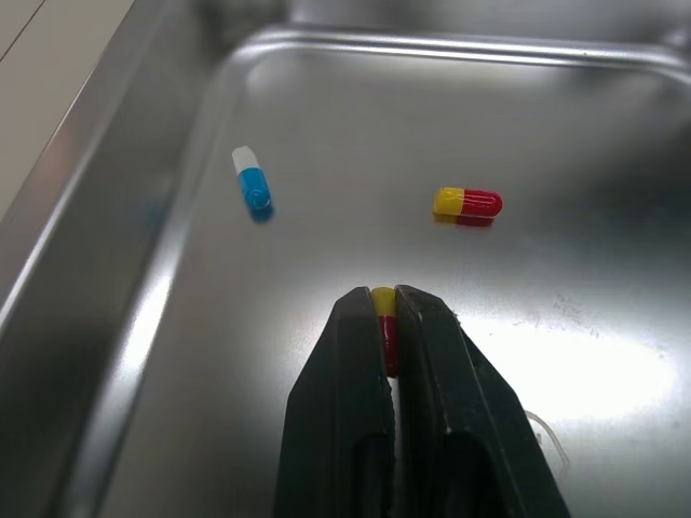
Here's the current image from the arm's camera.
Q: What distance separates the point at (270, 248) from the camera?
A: I'd estimate 0.112 m.
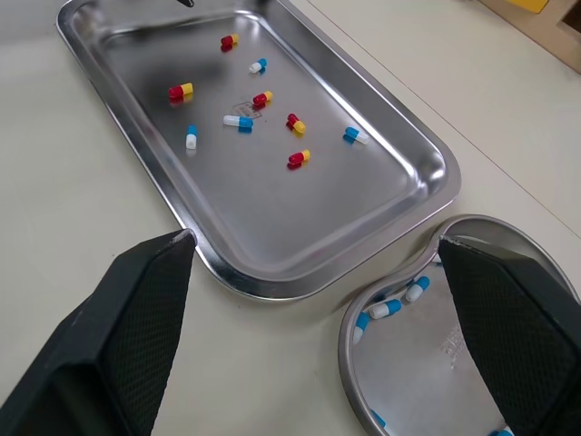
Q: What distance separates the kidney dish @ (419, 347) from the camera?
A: I'd estimate 0.207 m.
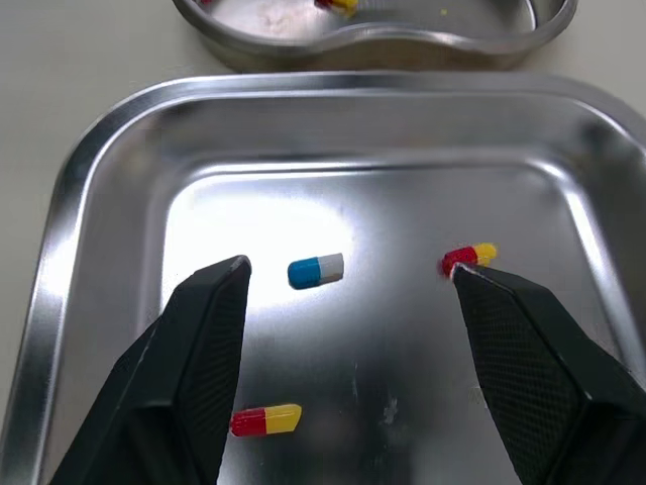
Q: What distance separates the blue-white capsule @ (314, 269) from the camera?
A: I'd estimate 0.141 m.
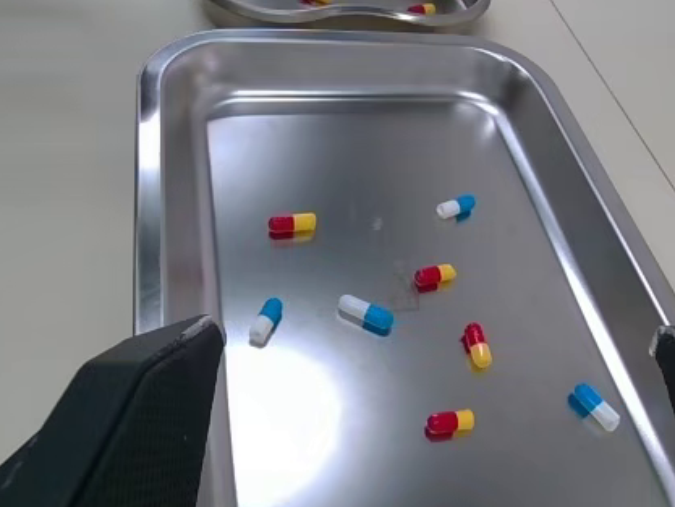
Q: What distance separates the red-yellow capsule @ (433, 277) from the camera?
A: I'd estimate 0.266 m.
